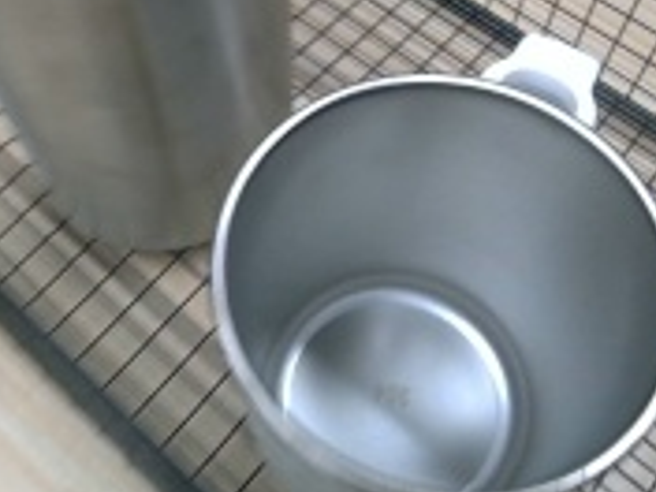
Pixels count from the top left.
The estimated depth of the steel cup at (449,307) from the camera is 23 cm.
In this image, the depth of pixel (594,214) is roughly 18 cm.
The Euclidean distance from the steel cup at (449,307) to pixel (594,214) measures 6 cm.
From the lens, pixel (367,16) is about 32 cm away.
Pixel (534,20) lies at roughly 32 cm from the camera.
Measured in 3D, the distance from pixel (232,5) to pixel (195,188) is 7 cm.
